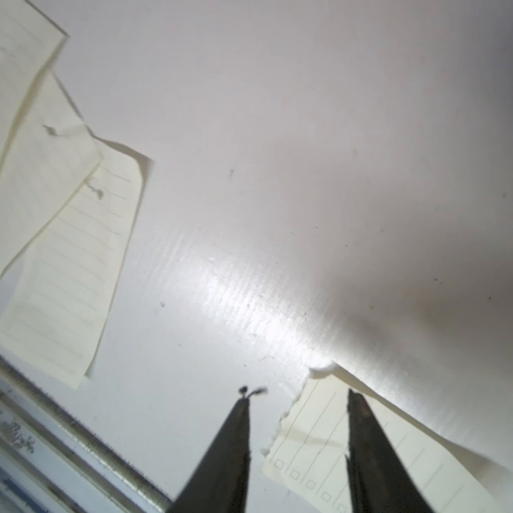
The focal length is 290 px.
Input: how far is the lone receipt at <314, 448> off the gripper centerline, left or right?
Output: 0.010 meters to the right.
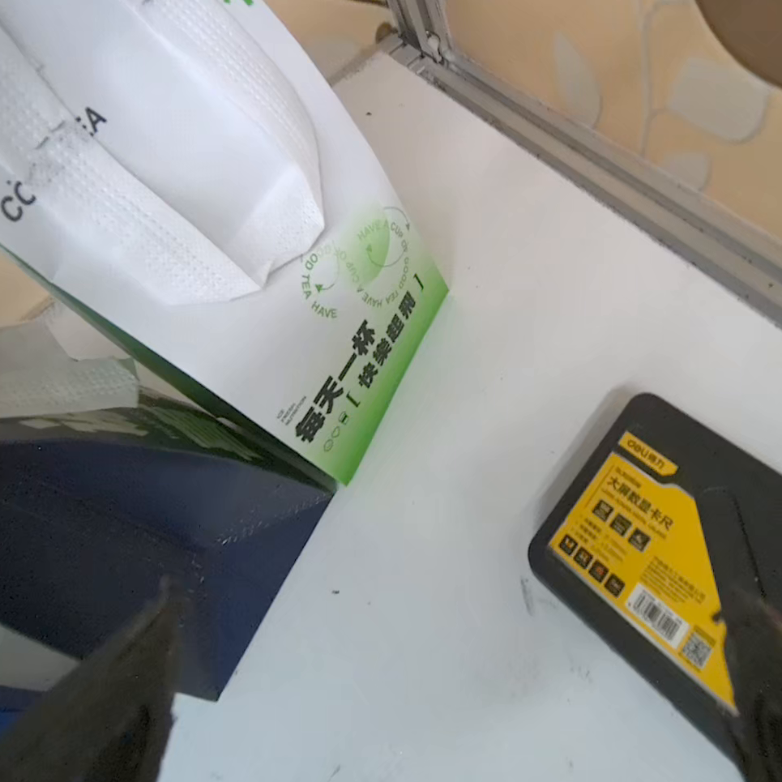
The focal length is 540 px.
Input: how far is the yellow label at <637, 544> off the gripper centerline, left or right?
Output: 0.077 meters to the right.
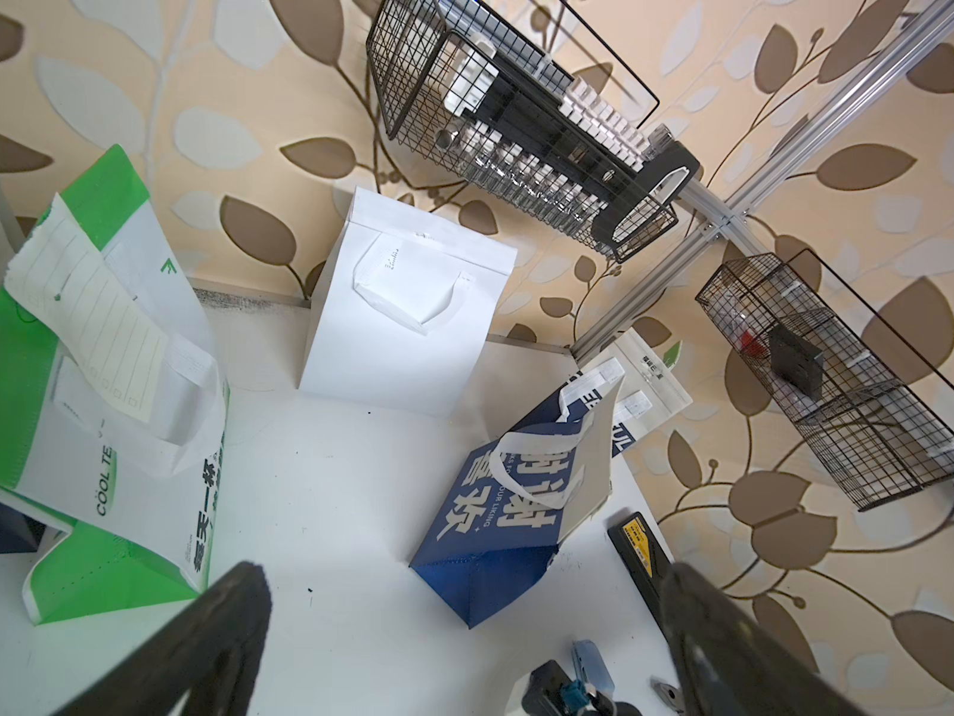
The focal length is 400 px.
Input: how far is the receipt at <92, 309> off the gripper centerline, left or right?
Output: 0.214 meters to the left.
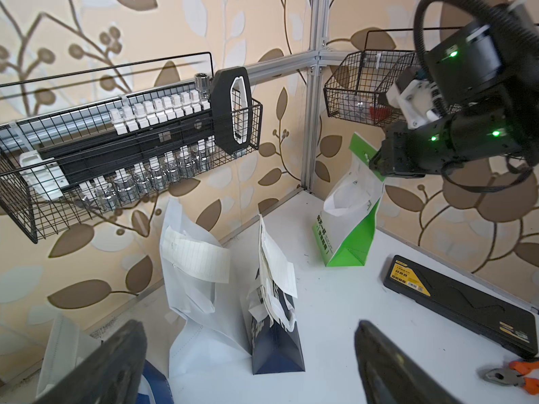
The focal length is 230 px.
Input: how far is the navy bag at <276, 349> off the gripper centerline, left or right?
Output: 0.048 meters to the right.
